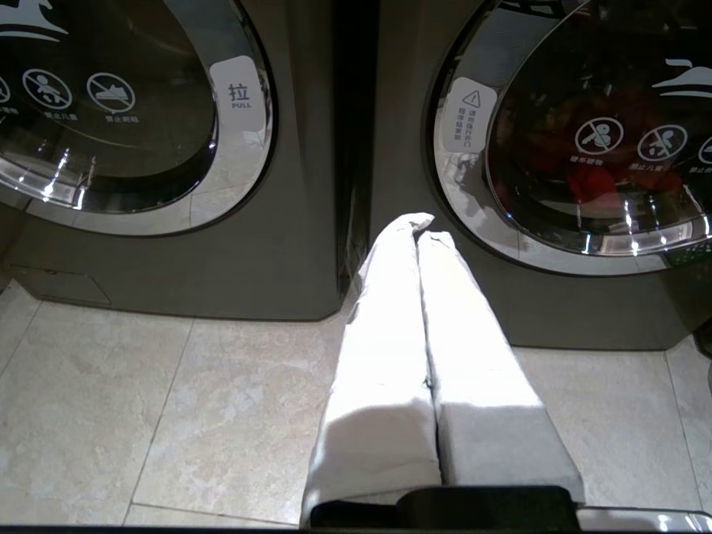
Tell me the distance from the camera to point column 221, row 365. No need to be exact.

By my estimate, point column 221, row 365 is 104 cm from the camera.

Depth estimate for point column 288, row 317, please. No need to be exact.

The z-distance from the camera to point column 288, row 317 is 107 cm.

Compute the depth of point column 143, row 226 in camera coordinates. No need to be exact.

The range from the camera to point column 143, row 226 is 81 cm.

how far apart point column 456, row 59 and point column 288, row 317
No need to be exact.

The real-world distance between point column 456, row 59 and point column 288, row 317 is approximately 68 cm.

